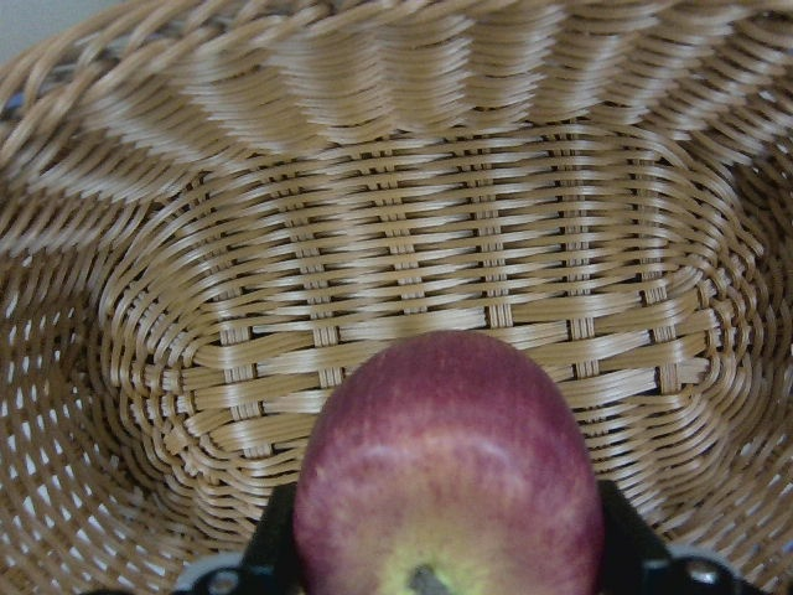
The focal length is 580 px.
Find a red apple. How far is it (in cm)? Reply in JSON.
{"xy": [447, 482], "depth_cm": 11.8}
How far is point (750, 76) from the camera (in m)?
0.171
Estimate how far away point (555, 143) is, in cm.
20.3
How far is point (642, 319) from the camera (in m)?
0.216
